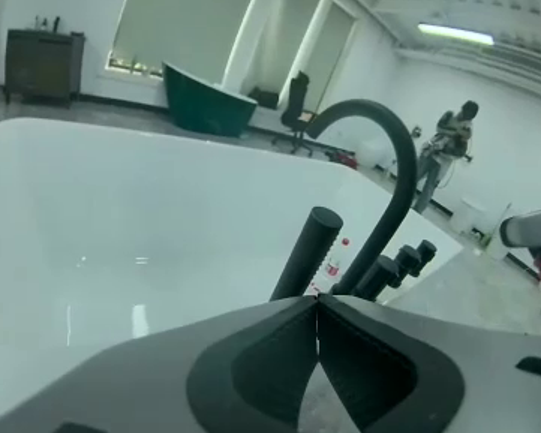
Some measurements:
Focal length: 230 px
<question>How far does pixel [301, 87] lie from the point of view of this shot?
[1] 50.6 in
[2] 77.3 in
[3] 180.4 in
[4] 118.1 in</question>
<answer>4</answer>
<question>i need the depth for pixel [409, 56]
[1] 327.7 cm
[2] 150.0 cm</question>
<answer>1</answer>
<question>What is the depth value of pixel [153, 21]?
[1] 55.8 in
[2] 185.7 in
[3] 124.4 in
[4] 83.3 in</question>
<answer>4</answer>
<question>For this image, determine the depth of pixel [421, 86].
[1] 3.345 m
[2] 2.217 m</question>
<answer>1</answer>
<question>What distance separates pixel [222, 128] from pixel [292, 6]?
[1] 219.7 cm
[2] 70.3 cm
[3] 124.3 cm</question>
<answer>1</answer>
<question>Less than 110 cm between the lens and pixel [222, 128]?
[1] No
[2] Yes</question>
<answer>1</answer>
